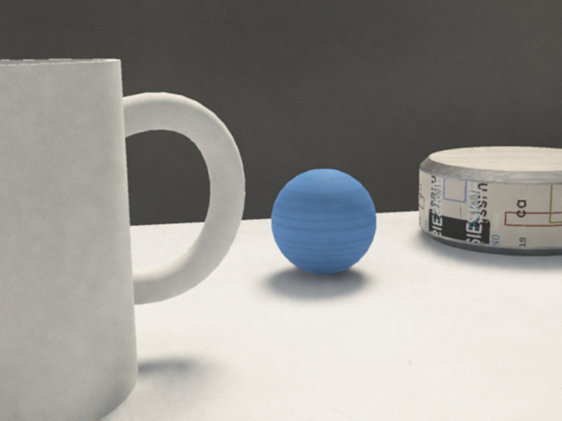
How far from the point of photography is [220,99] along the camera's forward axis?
67.5cm

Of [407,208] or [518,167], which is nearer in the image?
[518,167]

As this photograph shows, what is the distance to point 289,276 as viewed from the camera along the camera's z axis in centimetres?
30.3

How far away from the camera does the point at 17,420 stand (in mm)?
173

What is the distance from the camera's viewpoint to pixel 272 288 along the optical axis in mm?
289

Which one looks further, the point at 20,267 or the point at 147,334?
the point at 147,334

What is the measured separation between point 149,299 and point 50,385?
51mm

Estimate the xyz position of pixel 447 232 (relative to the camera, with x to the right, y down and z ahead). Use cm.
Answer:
(7.0, 0.9, 33.8)

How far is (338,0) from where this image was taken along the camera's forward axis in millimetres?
675

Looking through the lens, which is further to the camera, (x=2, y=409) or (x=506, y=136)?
(x=506, y=136)

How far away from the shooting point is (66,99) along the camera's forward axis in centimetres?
17.1

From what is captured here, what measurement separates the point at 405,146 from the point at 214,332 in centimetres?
49.1

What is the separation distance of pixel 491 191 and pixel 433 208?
0.102 feet

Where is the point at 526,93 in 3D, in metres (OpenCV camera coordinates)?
(0.220, -0.105, 0.718)

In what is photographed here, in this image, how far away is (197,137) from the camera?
22.3 cm

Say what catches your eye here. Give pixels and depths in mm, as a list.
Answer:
- ball [324,221]: 284 mm

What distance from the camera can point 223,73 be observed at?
0.671m

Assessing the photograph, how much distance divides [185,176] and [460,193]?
386 millimetres
